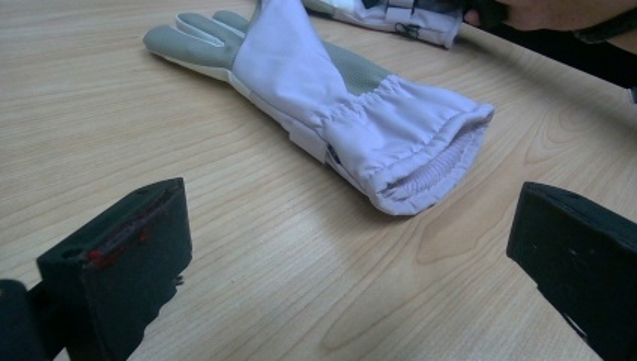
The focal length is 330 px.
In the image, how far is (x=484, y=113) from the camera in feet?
0.564

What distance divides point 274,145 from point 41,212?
0.374 feet

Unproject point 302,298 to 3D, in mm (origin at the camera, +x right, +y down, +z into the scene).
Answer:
(-6, 46, 128)

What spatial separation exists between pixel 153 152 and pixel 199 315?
0.319 feet

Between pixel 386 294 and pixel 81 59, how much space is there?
10.33 inches

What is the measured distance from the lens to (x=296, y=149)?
19.5cm

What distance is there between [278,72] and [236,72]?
33 mm

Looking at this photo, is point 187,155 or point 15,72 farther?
point 15,72

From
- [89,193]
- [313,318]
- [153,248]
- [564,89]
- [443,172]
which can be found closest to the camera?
[153,248]

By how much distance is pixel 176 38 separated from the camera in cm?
23.4

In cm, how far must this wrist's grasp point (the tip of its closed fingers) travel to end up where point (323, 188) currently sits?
6.2

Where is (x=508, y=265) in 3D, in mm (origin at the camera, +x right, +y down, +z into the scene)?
(91, 40, 155)

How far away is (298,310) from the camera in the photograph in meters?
0.124

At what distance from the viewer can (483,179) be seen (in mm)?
199

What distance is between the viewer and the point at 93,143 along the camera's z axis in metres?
0.174

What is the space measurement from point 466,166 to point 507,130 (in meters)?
0.087

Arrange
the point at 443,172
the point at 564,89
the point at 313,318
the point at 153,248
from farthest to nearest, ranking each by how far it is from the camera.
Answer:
the point at 564,89 → the point at 443,172 → the point at 313,318 → the point at 153,248

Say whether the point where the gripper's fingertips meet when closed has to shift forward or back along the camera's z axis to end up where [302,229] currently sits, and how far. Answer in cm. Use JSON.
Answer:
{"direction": "forward", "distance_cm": 3.9}

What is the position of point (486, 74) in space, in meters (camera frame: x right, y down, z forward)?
(0.165, -0.105, 0.321)

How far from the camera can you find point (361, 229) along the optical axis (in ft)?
0.518

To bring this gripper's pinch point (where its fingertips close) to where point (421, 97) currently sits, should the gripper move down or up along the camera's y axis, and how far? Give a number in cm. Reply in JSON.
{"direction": "up", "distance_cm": 5.3}

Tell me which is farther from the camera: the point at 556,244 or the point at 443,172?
the point at 443,172

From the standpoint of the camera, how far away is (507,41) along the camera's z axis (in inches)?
16.06

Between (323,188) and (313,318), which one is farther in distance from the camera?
(323,188)

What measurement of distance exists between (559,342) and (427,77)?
0.753ft

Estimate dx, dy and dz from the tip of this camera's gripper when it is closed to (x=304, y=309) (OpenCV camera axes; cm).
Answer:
(-1.5, 4.2, 1.2)

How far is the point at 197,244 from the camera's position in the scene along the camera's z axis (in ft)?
0.455
